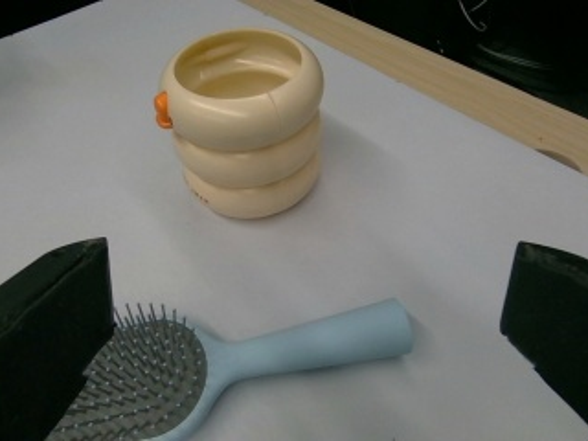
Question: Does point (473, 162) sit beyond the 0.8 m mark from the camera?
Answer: nope

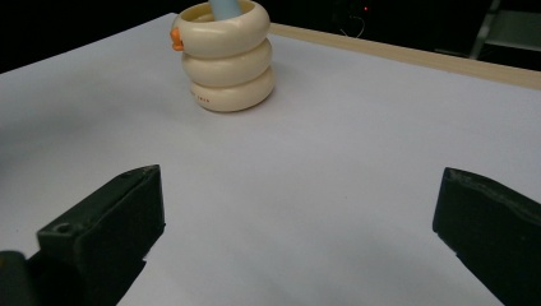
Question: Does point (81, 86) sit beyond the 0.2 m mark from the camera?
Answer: yep

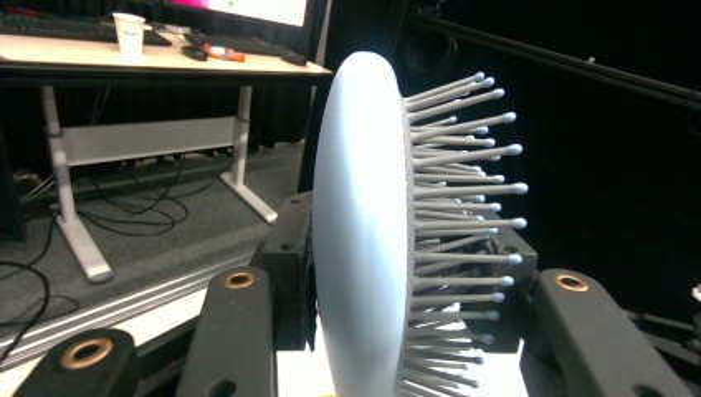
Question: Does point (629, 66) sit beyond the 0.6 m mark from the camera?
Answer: yep

